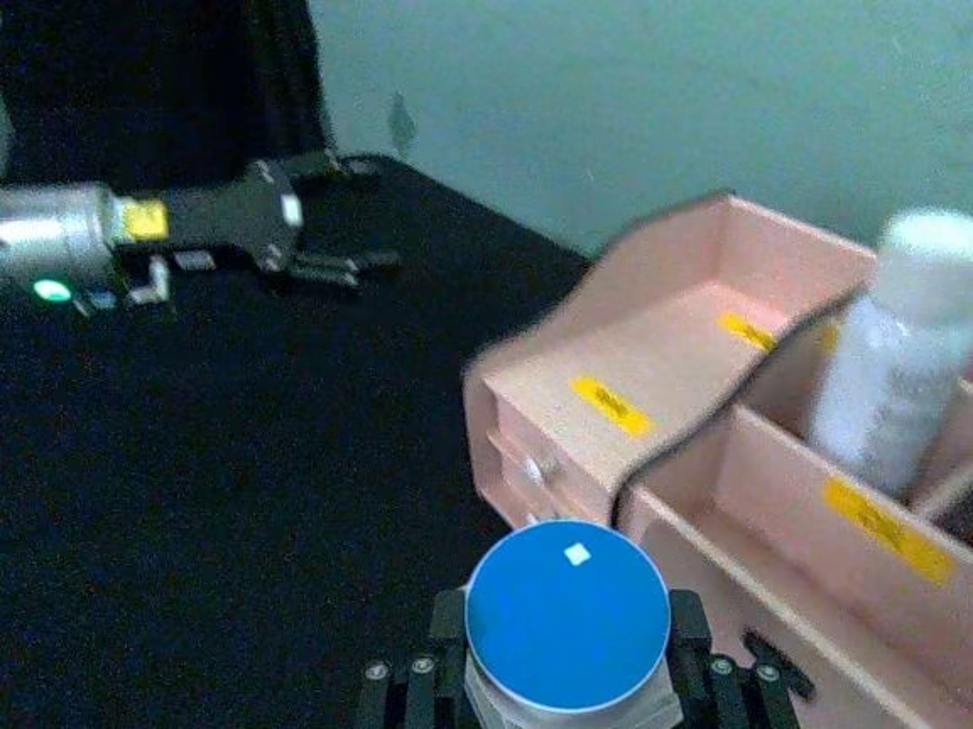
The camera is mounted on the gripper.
Input: Edge to edge, how wide is the blue lid at column 568, row 616, in mm?
Output: 45 mm wide.
Input: At what distance from the camera does the white bottle at column 906, row 345 appear, in mm?
Output: About 226 mm from the camera.
Input: From the camera, how far is the blue lid at column 568, row 616, in mm?
Output: 149 mm, roughly.
